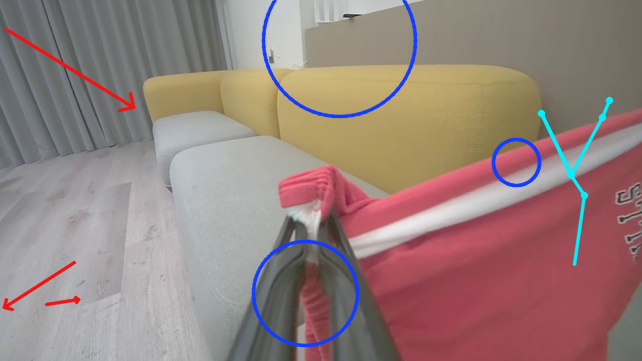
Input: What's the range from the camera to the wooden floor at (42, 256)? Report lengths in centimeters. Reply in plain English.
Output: By my estimate, the wooden floor at (42, 256) is 109cm from the camera.
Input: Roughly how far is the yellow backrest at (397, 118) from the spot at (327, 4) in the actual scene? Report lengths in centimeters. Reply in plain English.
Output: Between the yellow backrest at (397, 118) and the spot at (327, 4), the distance is 124cm.
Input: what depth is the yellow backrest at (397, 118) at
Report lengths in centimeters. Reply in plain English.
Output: From where the picture was taken, the yellow backrest at (397, 118) is about 77cm away.
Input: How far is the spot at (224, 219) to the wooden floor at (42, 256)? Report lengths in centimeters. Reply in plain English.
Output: In the real scene, the spot at (224, 219) and the wooden floor at (42, 256) are separated by 113cm, point to point.
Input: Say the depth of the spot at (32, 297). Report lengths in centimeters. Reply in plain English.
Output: Along the camera's viewing axis, the spot at (32, 297) is 87cm out.
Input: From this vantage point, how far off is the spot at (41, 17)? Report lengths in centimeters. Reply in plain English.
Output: The spot at (41, 17) lies at roughly 217cm from the camera.
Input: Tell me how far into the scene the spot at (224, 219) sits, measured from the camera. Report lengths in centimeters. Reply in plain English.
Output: The distance from the camera to the spot at (224, 219) is 67cm.
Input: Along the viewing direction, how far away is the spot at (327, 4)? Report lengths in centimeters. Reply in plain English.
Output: The z-distance from the camera to the spot at (327, 4) is 163cm.
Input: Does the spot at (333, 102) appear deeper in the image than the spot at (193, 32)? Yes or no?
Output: no
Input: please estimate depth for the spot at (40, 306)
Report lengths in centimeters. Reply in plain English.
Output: Relative to the camera, the spot at (40, 306) sits at a depth of 84cm.
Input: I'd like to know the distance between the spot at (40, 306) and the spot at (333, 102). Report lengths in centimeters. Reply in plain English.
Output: The vector from the spot at (40, 306) to the spot at (333, 102) has a length of 129cm.
